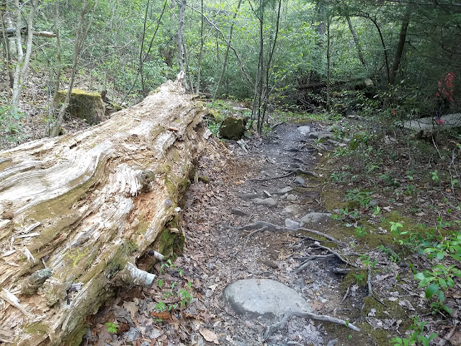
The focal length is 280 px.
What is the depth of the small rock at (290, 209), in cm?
579.1
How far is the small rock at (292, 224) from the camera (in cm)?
514.1
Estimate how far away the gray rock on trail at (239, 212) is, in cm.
569.5
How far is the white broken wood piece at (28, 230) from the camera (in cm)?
230.3
